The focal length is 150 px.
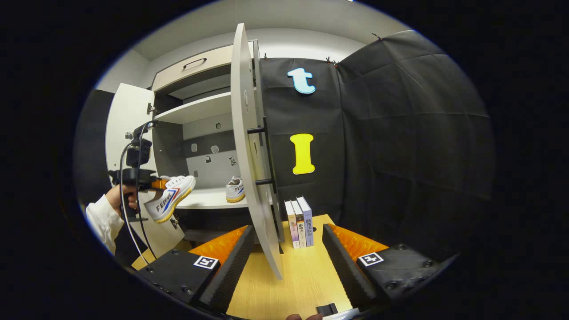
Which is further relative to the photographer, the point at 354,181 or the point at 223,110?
the point at 354,181

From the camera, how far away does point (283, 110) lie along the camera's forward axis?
0.94 metres

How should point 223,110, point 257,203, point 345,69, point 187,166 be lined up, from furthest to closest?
point 345,69
point 187,166
point 223,110
point 257,203

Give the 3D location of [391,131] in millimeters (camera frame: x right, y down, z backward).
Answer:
(597, -204, -615)

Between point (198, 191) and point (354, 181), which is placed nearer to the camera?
point (198, 191)

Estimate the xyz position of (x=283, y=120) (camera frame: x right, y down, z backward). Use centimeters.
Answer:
(-1.0, -34.1, -94.8)

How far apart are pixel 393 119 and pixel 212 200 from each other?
101.6 cm

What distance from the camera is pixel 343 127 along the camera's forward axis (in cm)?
103.0

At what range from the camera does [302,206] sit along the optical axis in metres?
0.62

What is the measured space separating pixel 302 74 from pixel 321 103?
1.062ft

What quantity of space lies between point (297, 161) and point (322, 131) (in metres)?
0.32

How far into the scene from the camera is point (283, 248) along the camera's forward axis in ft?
1.89

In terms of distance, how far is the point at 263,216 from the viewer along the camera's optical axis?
0.850 ft

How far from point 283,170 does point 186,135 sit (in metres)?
0.70

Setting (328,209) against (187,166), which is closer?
(187,166)

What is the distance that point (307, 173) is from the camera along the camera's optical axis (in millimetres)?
1039

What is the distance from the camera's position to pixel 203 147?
0.71 metres

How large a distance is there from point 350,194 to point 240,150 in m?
1.08

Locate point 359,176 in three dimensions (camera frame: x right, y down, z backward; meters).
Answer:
(0.547, 0.110, -0.938)

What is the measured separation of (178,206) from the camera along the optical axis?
460 mm

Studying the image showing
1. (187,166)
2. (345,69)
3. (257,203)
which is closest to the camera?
(257,203)

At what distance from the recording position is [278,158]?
38.53 inches

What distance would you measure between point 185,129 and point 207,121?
0.523 feet
